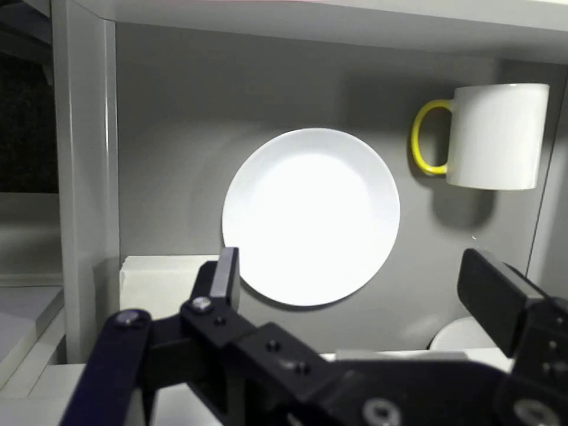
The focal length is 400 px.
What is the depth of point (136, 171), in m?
0.397
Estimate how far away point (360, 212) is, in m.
0.441
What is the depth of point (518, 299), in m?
0.121
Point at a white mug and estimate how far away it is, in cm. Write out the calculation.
Location: (496, 139)
Edge pixels: (479, 86), (479, 189)
Size in pixels = 189 − 86 = 103 px
Actual size ≈ 9.7 cm
Depth = focal length × actual size / size in pixels = 400 × 9.7 / 103 = 37.7 cm
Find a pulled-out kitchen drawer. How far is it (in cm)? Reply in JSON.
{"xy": [87, 148], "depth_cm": 34.6}
